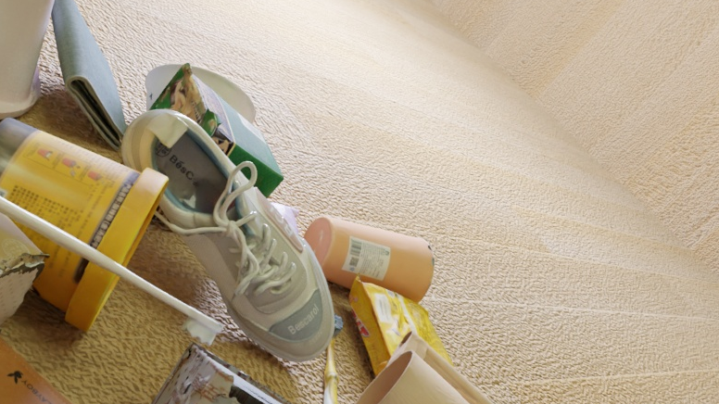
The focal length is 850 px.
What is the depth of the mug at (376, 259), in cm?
86.6
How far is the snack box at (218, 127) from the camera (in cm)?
77.4
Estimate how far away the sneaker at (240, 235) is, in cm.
65.5
